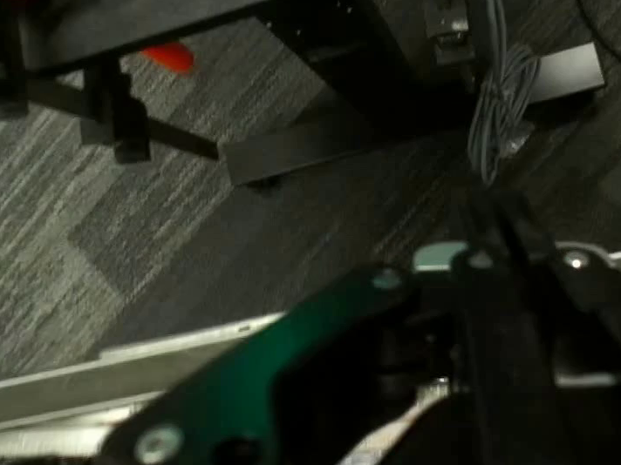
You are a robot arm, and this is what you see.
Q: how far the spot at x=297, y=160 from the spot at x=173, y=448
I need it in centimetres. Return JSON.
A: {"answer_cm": 99.6}
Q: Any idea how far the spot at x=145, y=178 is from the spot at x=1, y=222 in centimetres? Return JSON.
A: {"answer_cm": 30.6}
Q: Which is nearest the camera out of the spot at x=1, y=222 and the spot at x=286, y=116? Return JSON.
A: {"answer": "spot at x=286, y=116"}
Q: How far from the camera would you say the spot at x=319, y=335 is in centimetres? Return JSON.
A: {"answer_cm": 10.0}
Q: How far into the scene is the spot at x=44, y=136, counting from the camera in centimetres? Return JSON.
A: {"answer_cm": 129.1}
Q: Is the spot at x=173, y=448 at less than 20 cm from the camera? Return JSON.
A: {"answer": true}
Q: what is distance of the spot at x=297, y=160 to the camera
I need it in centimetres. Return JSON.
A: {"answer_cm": 106.4}
